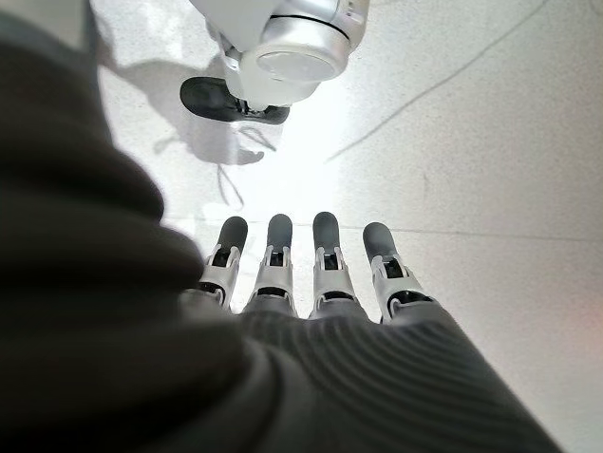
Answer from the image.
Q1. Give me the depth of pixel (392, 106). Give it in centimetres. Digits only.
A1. 52.6

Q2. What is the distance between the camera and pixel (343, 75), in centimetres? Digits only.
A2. 50.8

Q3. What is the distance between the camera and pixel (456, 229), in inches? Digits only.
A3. 22.4

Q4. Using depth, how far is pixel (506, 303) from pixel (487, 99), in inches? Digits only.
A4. 15.5

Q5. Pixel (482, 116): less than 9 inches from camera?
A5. No.

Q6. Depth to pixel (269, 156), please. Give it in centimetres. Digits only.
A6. 51.0

